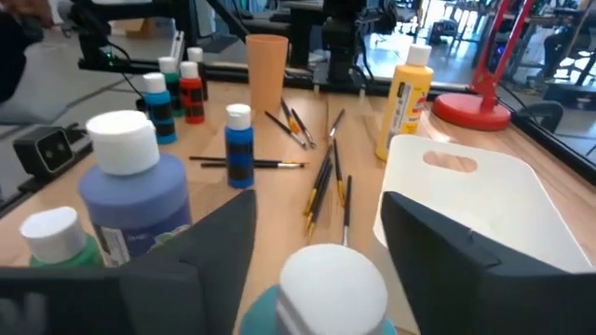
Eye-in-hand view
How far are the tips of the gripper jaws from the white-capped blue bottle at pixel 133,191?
Approximately 9.8 centimeters
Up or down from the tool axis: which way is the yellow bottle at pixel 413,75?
Up
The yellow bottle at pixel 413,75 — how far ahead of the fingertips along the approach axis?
Approximately 29.7 centimeters
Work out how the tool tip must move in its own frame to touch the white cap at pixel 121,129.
Left by 9.1 centimeters, up by 2.4 centimeters, forward by 3.9 centimeters
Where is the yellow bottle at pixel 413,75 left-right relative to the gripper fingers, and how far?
Right by 13.6 centimeters
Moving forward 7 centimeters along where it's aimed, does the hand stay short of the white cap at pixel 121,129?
Nope
